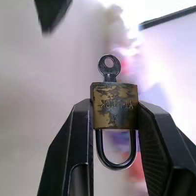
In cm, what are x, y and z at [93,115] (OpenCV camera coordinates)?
(-0.2, 0.9, 9.5)

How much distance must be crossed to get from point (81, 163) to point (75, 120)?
2.1 centimetres

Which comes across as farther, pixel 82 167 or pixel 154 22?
pixel 154 22

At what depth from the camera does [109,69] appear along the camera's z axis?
11.7 centimetres

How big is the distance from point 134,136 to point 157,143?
0.035 metres

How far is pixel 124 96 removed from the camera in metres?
0.099

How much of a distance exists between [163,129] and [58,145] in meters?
0.037

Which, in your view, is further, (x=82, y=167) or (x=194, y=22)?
(x=194, y=22)

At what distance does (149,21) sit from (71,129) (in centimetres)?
98.7

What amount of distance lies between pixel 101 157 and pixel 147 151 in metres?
0.030

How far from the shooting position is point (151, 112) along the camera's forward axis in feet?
0.263

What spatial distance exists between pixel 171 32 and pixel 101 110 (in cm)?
91.9

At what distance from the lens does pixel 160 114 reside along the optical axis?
0.257 ft

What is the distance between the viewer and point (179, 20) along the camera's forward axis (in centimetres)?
90.9

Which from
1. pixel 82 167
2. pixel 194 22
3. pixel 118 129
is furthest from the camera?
pixel 194 22

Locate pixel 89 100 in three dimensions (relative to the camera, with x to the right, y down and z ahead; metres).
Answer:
(-0.005, 0.001, 0.099)

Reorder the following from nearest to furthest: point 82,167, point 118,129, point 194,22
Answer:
point 82,167, point 118,129, point 194,22

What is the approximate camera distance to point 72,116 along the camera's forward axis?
8.0cm

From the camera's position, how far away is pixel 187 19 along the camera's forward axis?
0.904 metres

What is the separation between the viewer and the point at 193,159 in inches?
2.51

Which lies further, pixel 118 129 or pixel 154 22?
pixel 154 22

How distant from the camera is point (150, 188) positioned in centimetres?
7.6

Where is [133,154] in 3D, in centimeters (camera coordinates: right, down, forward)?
(1.9, 3.1, 10.8)
